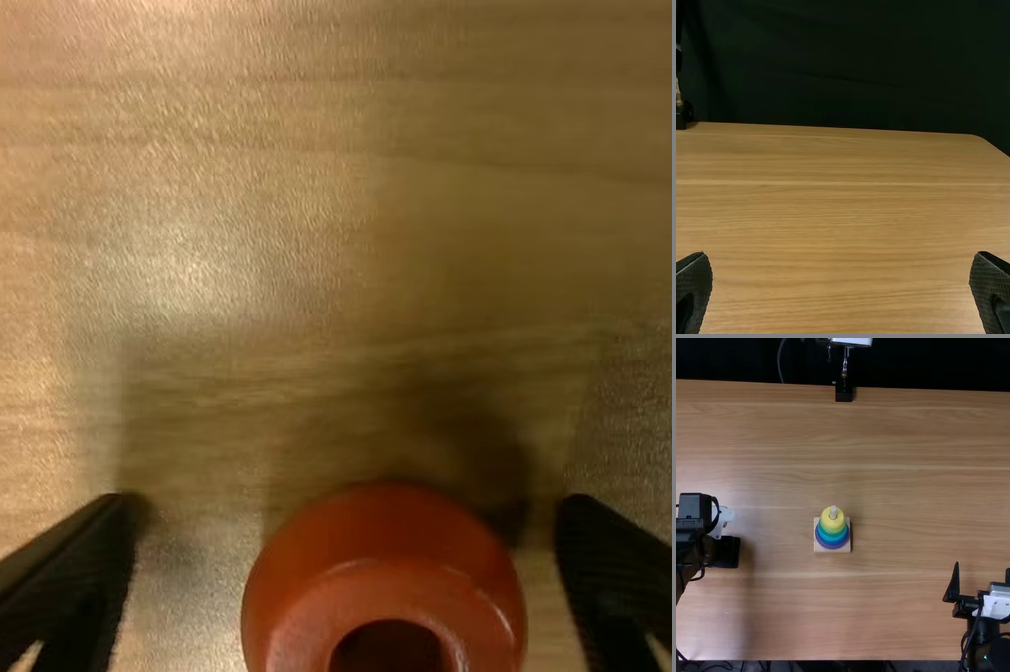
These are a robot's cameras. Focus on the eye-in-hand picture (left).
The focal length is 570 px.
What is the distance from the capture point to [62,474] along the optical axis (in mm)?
94

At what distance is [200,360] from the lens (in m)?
0.089

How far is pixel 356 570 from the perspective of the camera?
76mm

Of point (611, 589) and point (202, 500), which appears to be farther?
point (202, 500)

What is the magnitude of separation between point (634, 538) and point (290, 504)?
5.1cm

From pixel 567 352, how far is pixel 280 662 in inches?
2.42

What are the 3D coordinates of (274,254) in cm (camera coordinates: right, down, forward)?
(-0.9, -1.2, 8.4)

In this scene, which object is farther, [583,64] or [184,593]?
[184,593]

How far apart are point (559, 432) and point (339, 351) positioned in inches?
1.51

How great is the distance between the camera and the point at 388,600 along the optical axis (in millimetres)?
77

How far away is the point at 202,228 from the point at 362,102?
0.095 feet

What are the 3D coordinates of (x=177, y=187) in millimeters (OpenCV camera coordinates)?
(-23, -21, 82)

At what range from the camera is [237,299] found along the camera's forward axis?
8.6cm

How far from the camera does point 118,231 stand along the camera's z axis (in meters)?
0.083

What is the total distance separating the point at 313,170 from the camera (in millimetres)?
81

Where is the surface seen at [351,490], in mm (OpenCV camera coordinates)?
(2, 24, 88)

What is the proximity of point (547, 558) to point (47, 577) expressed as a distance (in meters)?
0.078

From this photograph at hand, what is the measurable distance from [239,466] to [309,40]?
6.5 centimetres

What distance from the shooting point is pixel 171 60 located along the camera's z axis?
0.077 metres

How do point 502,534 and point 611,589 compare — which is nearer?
point 611,589

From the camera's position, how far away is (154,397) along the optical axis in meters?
0.090
